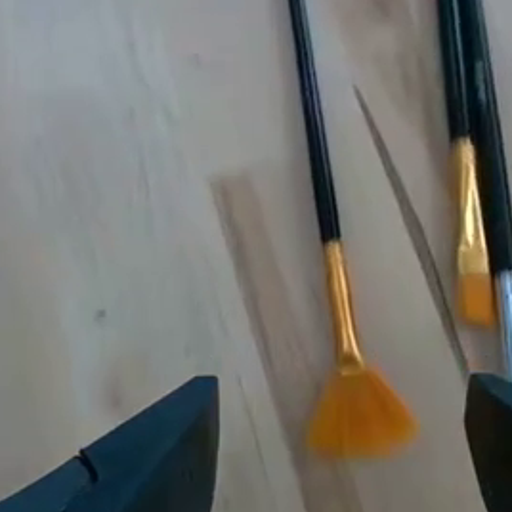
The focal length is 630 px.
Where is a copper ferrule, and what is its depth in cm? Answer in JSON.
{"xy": [350, 362], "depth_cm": 14.3}
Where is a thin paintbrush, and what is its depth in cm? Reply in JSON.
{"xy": [486, 125], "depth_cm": 15.7}
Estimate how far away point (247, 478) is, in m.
0.139
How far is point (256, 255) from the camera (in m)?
0.152
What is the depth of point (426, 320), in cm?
14.8
